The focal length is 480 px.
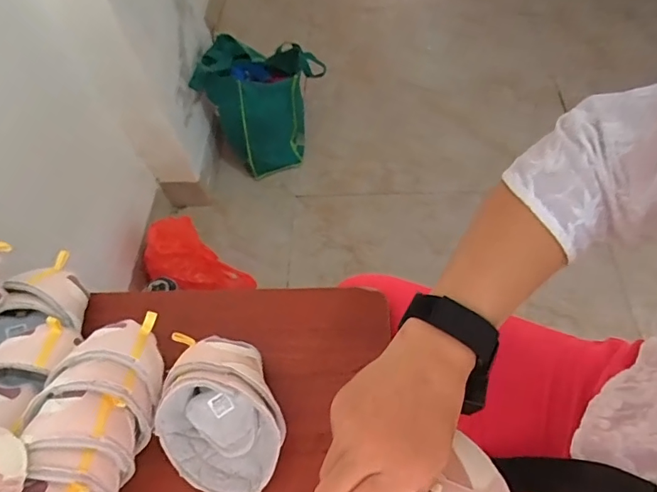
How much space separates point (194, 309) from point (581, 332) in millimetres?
938

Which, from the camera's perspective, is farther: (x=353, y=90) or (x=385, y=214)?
(x=353, y=90)

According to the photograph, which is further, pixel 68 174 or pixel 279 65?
pixel 279 65

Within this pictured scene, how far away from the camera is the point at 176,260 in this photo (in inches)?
42.04

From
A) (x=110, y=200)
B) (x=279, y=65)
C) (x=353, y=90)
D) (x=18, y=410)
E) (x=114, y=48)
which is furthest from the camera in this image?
(x=353, y=90)

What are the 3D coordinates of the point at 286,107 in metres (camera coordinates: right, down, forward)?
(-0.111, -0.367, 1.270)

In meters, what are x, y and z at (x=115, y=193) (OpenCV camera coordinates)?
(-0.527, -0.132, 1.214)

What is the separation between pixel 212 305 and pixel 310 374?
0.14m

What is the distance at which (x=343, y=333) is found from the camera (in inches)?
21.31

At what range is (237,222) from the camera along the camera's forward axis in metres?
1.36

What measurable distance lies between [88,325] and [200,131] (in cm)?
80.1

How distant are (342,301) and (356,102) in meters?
1.28

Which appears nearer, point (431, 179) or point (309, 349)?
point (309, 349)

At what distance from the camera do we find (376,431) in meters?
0.28

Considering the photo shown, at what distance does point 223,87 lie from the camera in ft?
3.95

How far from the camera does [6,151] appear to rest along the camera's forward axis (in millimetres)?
1068

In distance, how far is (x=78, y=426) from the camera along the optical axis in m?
0.42

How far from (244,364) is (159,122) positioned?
81.6 cm

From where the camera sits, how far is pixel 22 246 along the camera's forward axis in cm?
118.2

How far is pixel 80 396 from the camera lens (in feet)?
1.42

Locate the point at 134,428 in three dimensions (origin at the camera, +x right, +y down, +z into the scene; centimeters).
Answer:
(-18.2, 17.1, 45.9)

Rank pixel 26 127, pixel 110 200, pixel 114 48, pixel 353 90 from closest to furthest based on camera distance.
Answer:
pixel 114 48, pixel 26 127, pixel 110 200, pixel 353 90

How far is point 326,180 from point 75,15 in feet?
2.30
